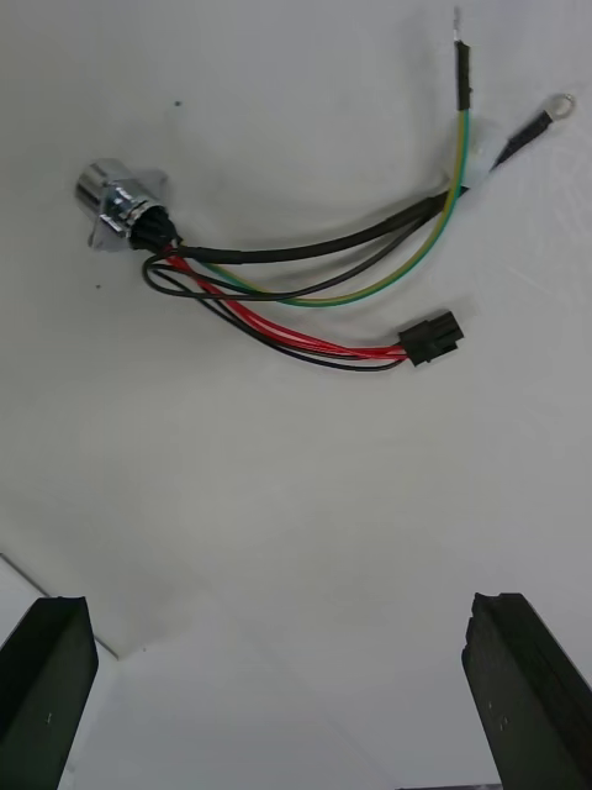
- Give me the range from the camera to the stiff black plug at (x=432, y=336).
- roughly 22.2 centimeters
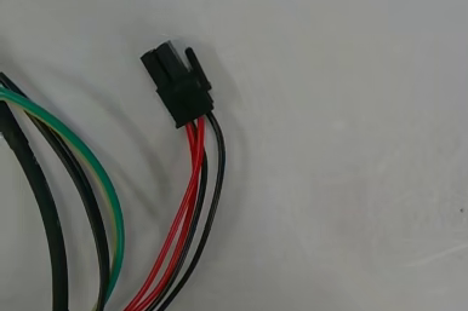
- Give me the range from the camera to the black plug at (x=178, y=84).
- roughly 16.4 centimeters
